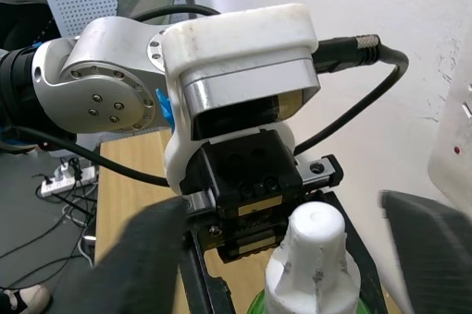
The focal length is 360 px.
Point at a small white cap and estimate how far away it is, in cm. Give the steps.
Location: (312, 273)
Edges: (265, 274), (360, 279)
Apparent span = √((360 − 265)² + (279 − 274)²) = 95 px
Actual span ≈ 2.7 cm
Depth = focal length × actual span / apparent span = 360 × 2.7 / 95 = 10.2 cm
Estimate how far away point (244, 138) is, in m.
0.15
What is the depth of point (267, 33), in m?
0.10
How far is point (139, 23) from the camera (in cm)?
21.6
